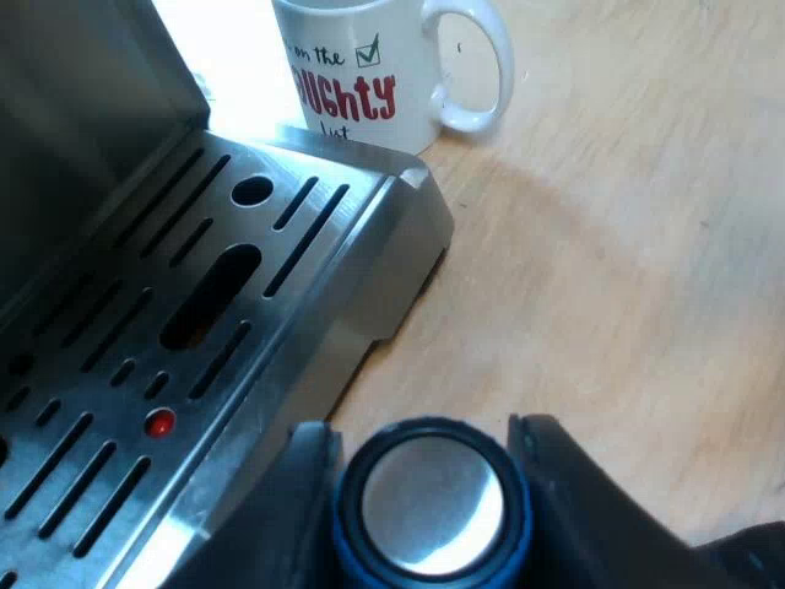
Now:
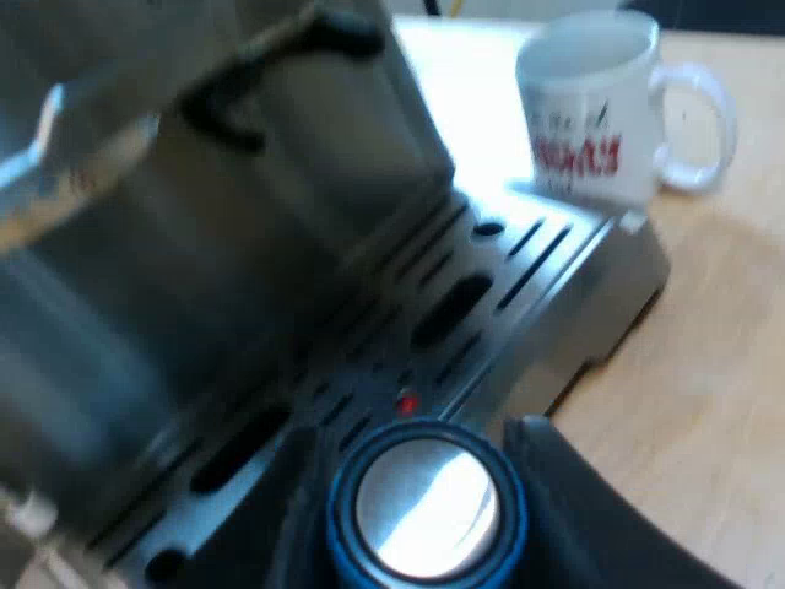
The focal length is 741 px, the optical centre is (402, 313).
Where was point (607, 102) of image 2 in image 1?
[378, 34]
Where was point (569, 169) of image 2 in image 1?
[342, 113]
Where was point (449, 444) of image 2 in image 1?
moved
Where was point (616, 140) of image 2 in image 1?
[390, 78]
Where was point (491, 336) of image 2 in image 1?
[263, 325]
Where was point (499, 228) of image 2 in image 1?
[267, 187]
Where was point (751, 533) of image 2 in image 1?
hidden
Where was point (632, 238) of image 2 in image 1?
[413, 198]
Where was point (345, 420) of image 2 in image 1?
[82, 450]
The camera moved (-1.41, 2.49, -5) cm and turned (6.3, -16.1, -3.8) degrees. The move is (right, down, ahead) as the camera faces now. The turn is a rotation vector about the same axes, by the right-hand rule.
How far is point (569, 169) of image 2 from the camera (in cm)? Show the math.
Same point in image 1: (342, 113)
Lens distortion: small
Without the rotation = (342, 113) rotated by (-6.3, 16.1, 3.8) degrees = (562, 199)
Parallax in y = 199 - 169 = 30 px
Pixels from centre = 199 - 313 = -114 px
Depth = (focal length * move down - pixels from centre * move ahead) / parallax = (741 * 2.49 - (-114) * (-5)) / 30 = (1845.09 - 570) / 30 = 1275.09 / 30 = 42.5 cm
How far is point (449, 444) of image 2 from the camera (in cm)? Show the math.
Same point in image 1: it moved, so can't triangulate
Estimated depth ≈ 10.0 cm
